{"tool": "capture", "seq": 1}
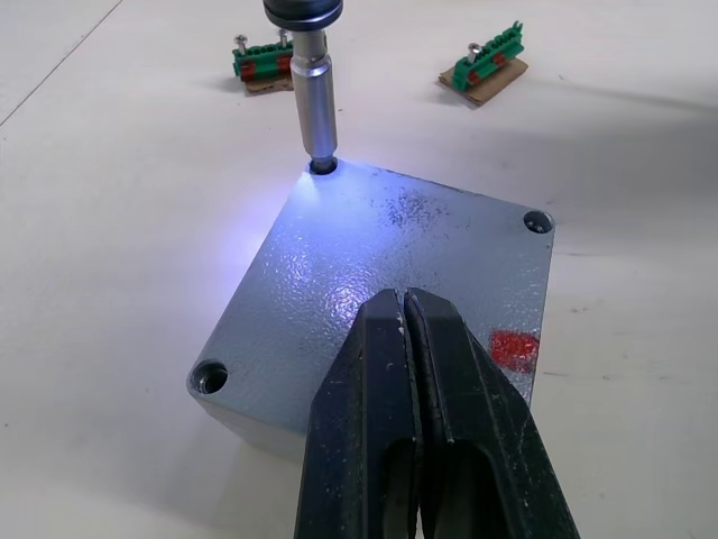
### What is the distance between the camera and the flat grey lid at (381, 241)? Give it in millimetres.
117

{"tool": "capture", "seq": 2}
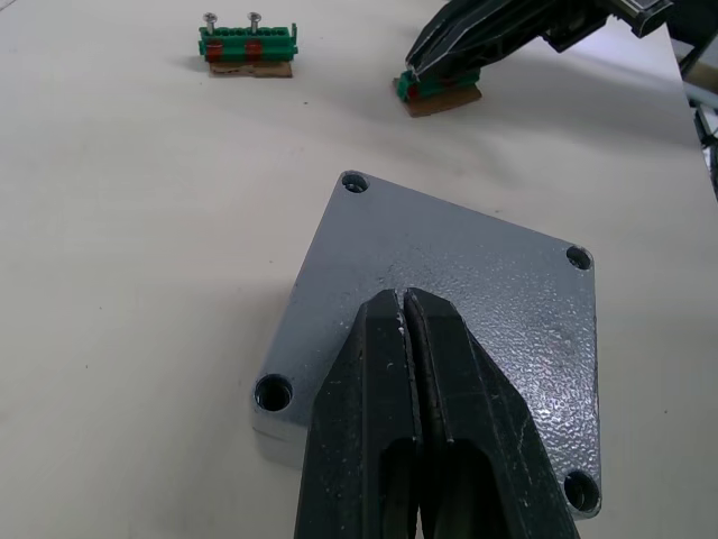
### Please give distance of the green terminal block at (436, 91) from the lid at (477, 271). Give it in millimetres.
156

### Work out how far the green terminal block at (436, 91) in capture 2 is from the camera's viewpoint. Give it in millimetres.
239

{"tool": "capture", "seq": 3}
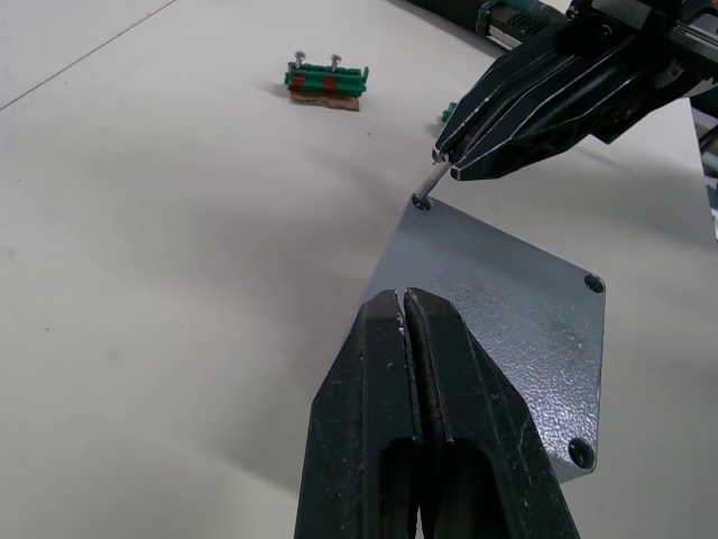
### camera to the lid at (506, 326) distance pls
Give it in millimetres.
135

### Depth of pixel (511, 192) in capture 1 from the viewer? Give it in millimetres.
198

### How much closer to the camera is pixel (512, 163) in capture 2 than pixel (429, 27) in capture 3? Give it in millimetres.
124

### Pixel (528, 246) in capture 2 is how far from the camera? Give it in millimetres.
125

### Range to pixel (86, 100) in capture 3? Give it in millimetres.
221

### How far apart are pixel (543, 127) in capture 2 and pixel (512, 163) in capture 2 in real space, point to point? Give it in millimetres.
43

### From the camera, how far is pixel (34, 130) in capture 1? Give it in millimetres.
209

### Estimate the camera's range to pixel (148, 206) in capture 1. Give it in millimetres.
188

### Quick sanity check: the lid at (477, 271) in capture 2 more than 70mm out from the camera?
Yes

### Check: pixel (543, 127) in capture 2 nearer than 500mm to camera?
Yes

